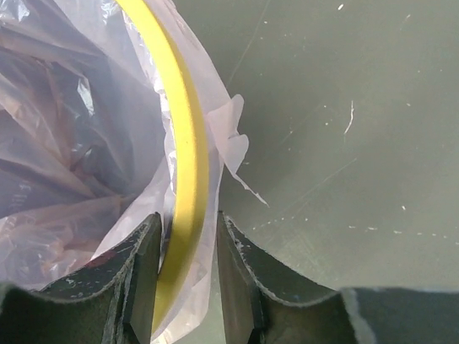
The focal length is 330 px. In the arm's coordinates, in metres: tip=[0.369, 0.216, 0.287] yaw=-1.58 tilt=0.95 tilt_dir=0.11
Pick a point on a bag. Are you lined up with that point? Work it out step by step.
Bag: at (51, 156)
Going straight down, the gripper lands at: (189, 220)
Gap right in the picture ≈ -0.149 m
Gap up in the picture ≈ 0.046 m
Picture right, in the arm's axes = (cos(yaw), sin(yaw)) = (cos(-1.58), sin(-1.58)) = (-0.009, -1.000)
Picture up, in the arm's axes = (-sin(yaw), cos(yaw)) = (1.000, -0.009)
Move = gap right × picture right + gap up × picture up = -0.149 × (-0.009, -1.000) + 0.046 × (1.000, -0.009) = (0.047, 0.149) m
New position = tip + move = (0.369, 0.216) + (0.047, 0.149) = (0.416, 0.365) m
Length of the move = √(0.047² + 0.149²) = 0.156 m
Lined up (within 0.02 m)? 0.156 ≥ 0.02, so no
